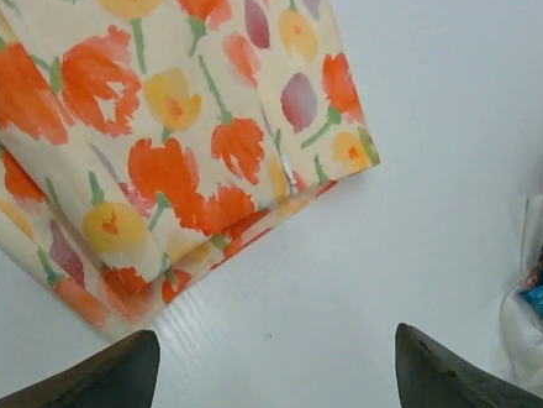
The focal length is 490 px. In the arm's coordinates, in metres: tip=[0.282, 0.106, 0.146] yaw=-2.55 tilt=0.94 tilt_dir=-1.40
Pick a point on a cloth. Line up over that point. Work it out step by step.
Cloth: pixel (126, 126)
Going straight down, the gripper lands at: (167, 304)
Offset right in the picture ≈ -0.027 m
Offset up in the picture ≈ 0.081 m
Picture right, in the arm's axes = (cos(yaw), sin(yaw)) = (cos(-2.55), sin(-2.55)) = (-0.830, -0.558)
Picture up, in the arm's axes = (-sin(yaw), cos(yaw)) = (0.558, -0.830)
Move = offset right · picture right + offset up · picture up = -0.027 · (-0.830, -0.558) + 0.081 · (0.558, -0.830) = (0.068, -0.052) m
Goal = tip + move = (0.282, 0.106) + (0.068, -0.052) = (0.350, 0.054) m
Distance to move = √(0.068² + (-0.052)²) = 0.086 m
Already lined up (within 0.02 m)? 0.086 ≥ 0.02, so no
